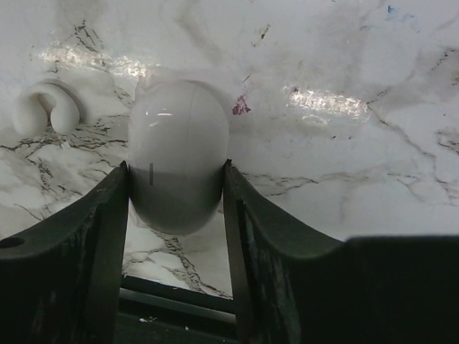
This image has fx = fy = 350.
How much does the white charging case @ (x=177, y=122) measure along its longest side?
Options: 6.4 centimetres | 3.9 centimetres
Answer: 6.4 centimetres
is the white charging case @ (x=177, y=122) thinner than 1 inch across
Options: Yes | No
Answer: No
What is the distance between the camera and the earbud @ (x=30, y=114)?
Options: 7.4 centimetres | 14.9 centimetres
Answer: 14.9 centimetres
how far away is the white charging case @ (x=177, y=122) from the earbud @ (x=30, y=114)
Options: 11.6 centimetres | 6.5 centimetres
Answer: 6.5 centimetres
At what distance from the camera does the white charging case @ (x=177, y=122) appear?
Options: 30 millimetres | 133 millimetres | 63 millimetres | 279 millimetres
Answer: 133 millimetres
